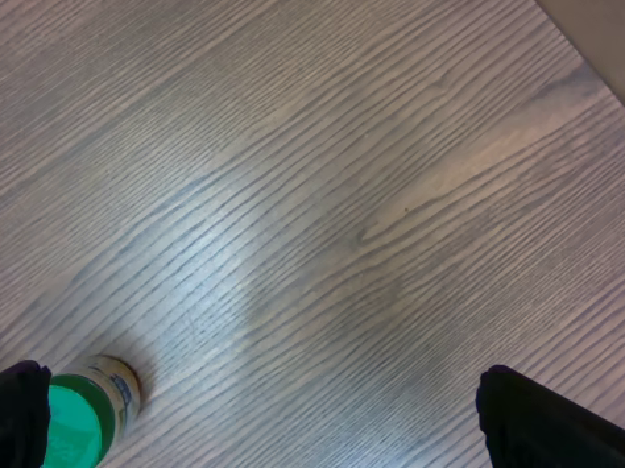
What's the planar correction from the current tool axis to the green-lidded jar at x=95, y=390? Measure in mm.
117mm left / 139mm down.

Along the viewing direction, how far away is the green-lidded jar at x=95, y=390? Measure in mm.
277mm.

